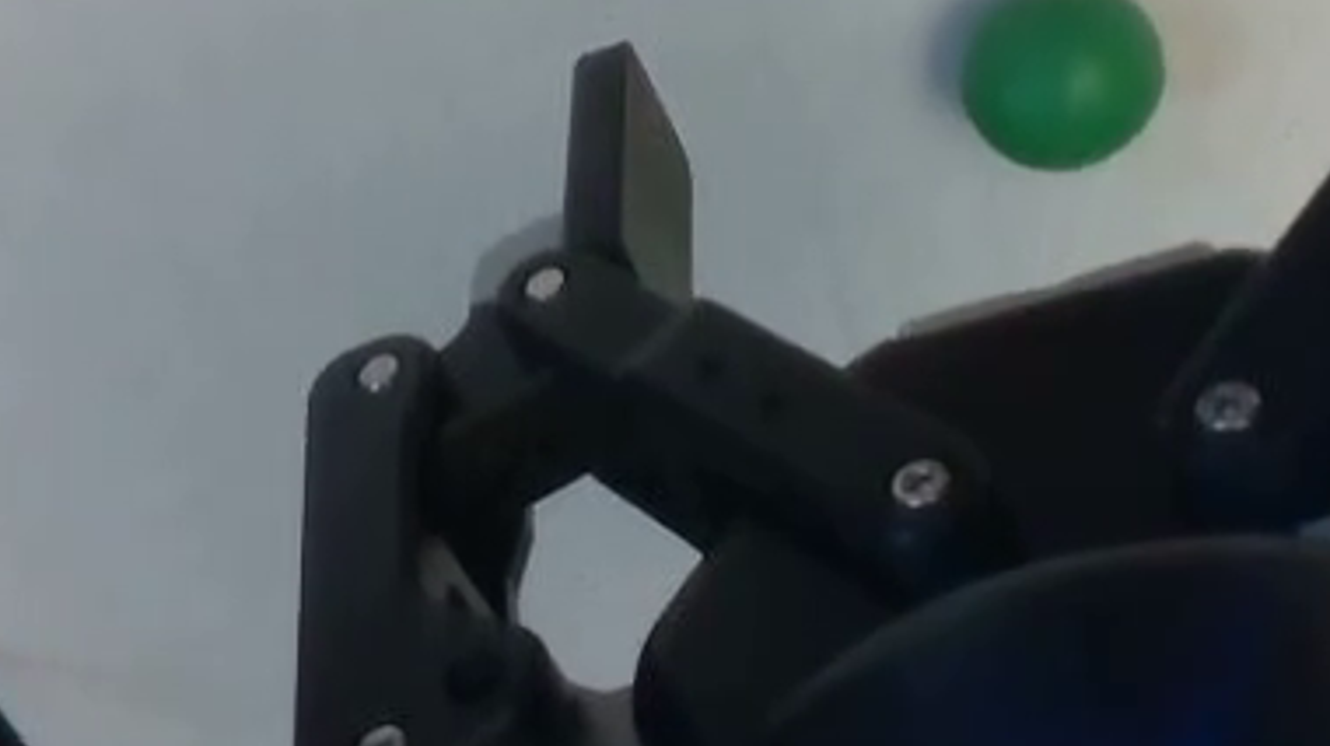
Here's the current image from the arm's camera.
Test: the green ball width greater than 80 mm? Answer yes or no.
no
